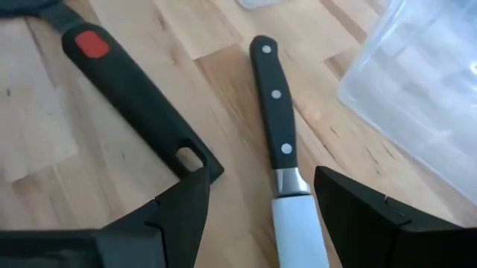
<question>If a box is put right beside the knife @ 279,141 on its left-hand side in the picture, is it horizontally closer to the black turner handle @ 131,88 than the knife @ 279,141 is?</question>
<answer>Yes</answer>
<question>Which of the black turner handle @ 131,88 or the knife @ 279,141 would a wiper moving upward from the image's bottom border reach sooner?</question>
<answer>The knife</answer>
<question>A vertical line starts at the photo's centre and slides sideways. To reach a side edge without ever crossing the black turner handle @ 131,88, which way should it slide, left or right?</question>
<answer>Right</answer>
